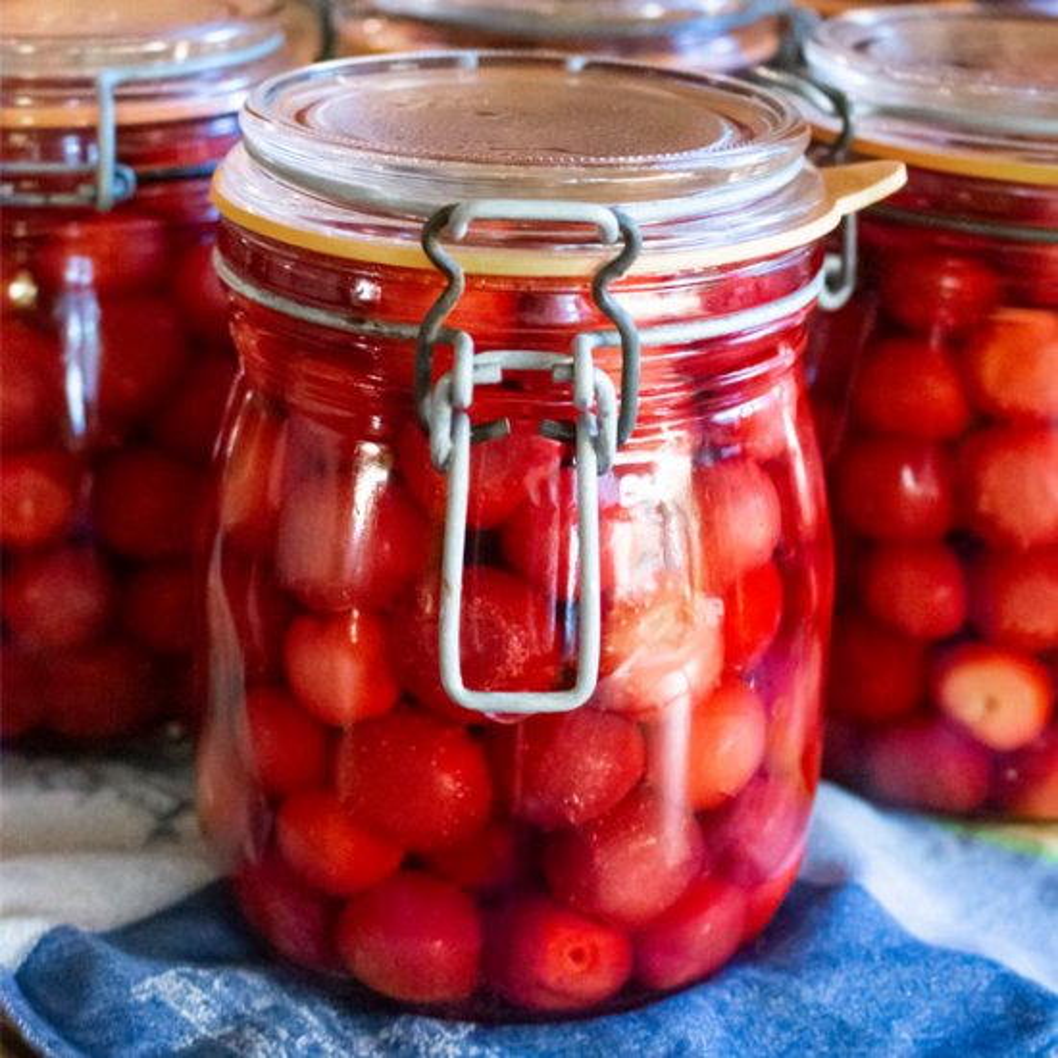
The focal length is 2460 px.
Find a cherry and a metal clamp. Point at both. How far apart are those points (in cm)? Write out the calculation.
Cherry: at (483, 639), depth ≈ 40.6 cm
Metal clamp: at (458, 501), depth ≈ 38.4 cm
Difference in the image plane ≈ 2.3 cm
Depth difference = 40.6 - 38.4 = 2.2 cm
Distance = √(difference in the image plane² + depth difference²) = √(2.3² + 2.2²) = 3.2 cm
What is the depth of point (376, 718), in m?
0.41
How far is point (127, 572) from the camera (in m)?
0.50
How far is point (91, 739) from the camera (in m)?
0.51
